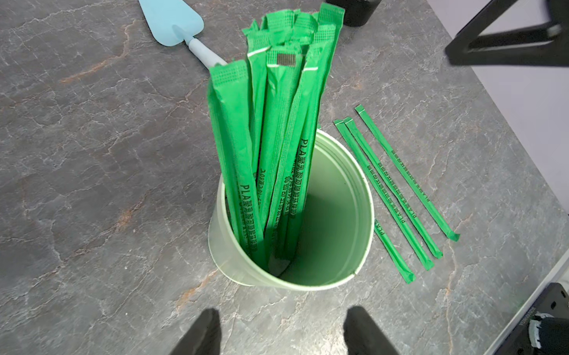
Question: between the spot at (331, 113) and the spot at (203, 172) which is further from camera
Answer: the spot at (331, 113)

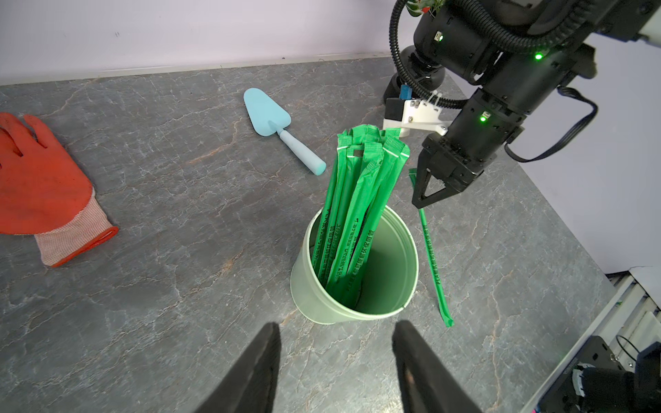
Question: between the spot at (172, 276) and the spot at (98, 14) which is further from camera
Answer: the spot at (98, 14)

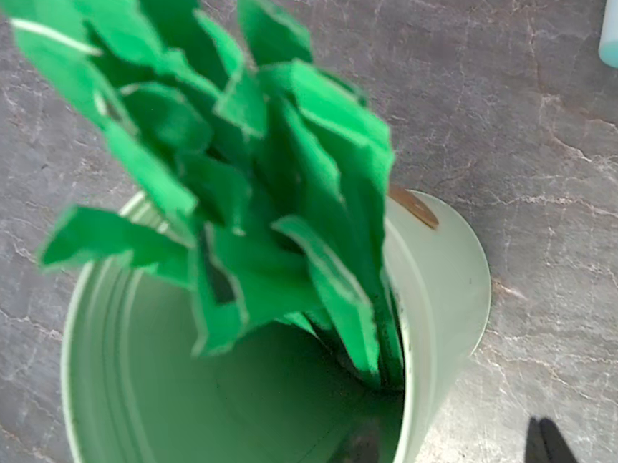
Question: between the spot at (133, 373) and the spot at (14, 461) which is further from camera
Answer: the spot at (14, 461)

